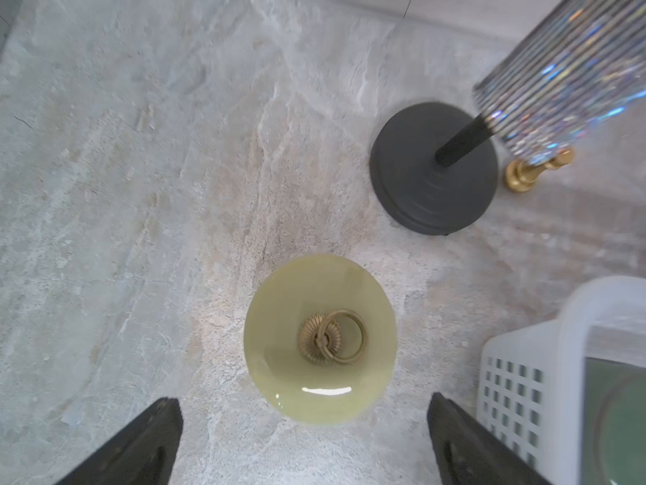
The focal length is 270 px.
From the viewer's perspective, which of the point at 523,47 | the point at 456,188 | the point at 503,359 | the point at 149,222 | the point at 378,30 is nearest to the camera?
the point at 523,47

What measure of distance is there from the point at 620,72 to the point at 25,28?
394 millimetres

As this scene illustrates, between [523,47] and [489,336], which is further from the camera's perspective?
[489,336]

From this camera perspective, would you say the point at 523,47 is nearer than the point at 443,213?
Yes

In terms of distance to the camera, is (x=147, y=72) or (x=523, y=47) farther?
(x=147, y=72)

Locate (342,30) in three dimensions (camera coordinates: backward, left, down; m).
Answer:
(-0.254, -0.016, -0.180)

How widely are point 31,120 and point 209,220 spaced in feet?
0.548

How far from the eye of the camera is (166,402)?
0.265 feet

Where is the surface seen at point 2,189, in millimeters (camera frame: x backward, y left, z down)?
(-202, 256, -40)

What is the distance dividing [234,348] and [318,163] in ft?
0.520

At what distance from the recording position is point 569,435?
12.6 cm

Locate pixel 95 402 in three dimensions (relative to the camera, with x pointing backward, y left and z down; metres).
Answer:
(-0.187, 0.168, 0.110)

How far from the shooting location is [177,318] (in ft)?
0.668

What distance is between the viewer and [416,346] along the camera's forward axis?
22.3cm

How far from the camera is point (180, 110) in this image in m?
0.228

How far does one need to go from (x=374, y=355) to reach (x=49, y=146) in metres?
0.290

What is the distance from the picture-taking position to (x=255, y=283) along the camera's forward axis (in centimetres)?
21.5

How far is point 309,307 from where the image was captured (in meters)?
0.130

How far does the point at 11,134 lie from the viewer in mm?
209

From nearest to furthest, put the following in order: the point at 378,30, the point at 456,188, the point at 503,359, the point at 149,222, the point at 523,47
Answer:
the point at 523,47
the point at 503,359
the point at 149,222
the point at 456,188
the point at 378,30

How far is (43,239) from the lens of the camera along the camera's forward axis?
0.200 m

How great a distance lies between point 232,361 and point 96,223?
0.150 metres

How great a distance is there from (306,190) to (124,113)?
164mm
